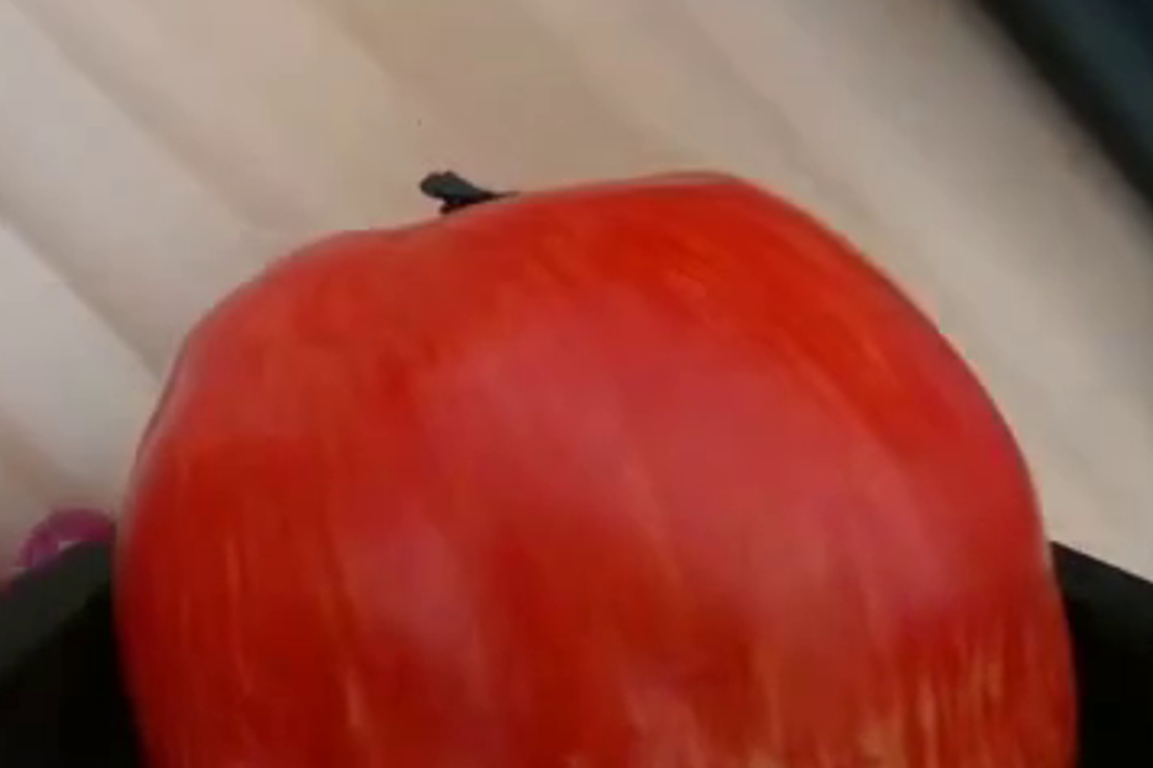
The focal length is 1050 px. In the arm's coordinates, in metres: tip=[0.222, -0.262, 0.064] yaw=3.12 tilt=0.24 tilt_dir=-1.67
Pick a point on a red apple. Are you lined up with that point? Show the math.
Red apple: pixel (587, 558)
Going straight down, the gripper lands at: (567, 528)
Offset right in the picture ≈ -0.003 m
Offset up in the picture ≈ 0.010 m (as if seen from straight overhead; perspective puts the point's pixel below the landing spot)
Picture right, in the arm's axes = (cos(yaw), sin(yaw)) = (cos(3.12), sin(3.12)) = (-1.000, 0.022)
Picture up, in the arm's axes = (-sin(yaw), cos(yaw)) = (-0.022, -1.000)
Move = offset right · picture right + offset up · picture up = -0.003 · (-1.000, 0.022) + 0.010 · (-0.022, -1.000) = (0.003, -0.010) m
Target = tip + move = (0.222, -0.262) + (0.003, -0.010) = (0.225, -0.272) m
Length of the move = √(0.003² + (-0.010)²) = 0.010 m
Lined up (within 0.02 m)? 0.010 < 0.02, so yes
